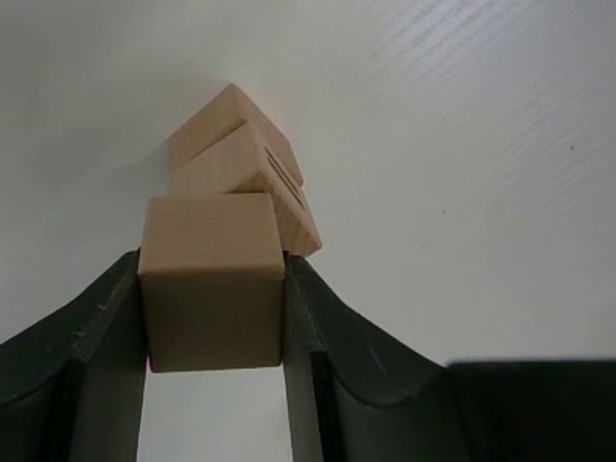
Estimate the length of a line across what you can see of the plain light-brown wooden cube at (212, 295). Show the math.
True size ≈ 4.0 cm
Edges: (208, 196), (215, 368)
Size in pixels = √((215 - 208)² + (368 - 196)²) = 172 px
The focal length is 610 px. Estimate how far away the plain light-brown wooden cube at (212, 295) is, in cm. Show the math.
Depth = focal length × true size / size in pixels = 610 × 4.0 / 172 = 14.2 cm
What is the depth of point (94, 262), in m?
0.227
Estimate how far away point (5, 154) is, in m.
0.203
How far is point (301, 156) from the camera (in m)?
0.215
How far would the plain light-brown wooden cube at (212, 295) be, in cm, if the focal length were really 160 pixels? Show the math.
Depth = focal length × true size / size in pixels = 160 × 4.0 / 172 = 3.7 cm
